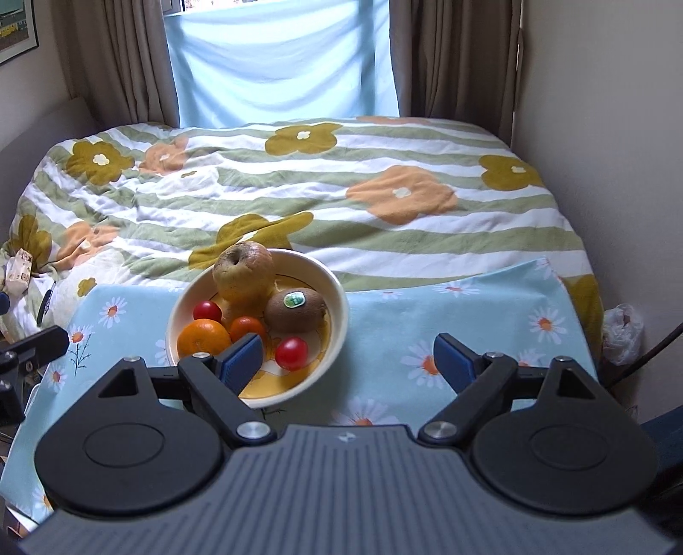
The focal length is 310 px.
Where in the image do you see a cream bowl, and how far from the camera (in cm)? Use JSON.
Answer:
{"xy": [337, 299], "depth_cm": 32.8}

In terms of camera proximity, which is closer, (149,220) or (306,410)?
(306,410)

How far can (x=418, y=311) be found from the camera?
35.0cm

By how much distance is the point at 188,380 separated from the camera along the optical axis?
7.5 centimetres

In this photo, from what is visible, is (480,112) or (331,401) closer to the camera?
(331,401)

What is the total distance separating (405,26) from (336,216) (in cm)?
94.2

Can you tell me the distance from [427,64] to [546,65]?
1.705ft

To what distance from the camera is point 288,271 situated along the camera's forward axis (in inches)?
15.00

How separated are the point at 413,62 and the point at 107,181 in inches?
53.02

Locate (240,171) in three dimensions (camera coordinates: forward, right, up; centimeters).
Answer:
(94.8, -33.3, 28.8)

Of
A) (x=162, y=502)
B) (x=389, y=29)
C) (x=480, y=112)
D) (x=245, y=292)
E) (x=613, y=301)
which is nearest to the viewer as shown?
(x=162, y=502)

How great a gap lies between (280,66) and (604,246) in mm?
1495

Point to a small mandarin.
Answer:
(246,327)

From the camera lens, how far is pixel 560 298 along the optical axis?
1.087ft

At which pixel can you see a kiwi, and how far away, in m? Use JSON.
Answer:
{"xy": [296, 310], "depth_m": 0.310}

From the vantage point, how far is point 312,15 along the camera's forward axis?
1.11 meters

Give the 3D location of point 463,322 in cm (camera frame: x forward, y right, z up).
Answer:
(33.4, 13.2, -6.7)

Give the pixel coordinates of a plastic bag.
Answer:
[621,327]

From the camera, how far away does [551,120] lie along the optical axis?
889mm

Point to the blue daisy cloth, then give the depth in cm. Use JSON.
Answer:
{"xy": [427, 308], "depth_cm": 35.2}

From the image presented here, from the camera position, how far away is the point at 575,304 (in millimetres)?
513

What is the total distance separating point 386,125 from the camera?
110.6cm

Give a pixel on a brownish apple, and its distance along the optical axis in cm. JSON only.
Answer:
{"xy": [243, 273], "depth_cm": 31.4}
